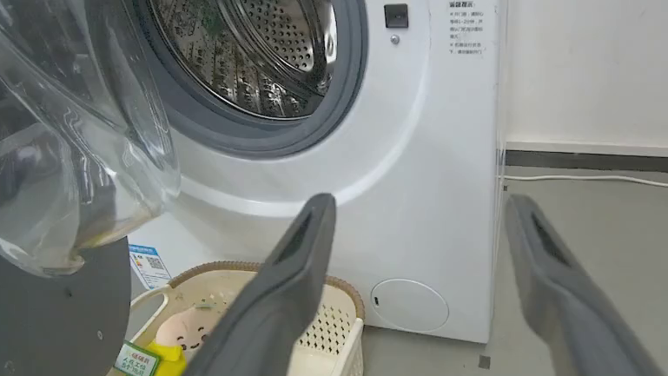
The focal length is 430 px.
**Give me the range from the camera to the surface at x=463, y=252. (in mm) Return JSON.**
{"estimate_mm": 496}

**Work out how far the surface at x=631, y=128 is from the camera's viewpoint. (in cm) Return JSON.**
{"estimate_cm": 80.8}

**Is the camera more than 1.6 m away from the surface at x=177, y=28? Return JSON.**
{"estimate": false}

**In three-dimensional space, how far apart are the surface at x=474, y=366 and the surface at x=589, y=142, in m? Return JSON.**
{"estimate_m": 0.576}

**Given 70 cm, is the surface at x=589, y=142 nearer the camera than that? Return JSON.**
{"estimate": false}

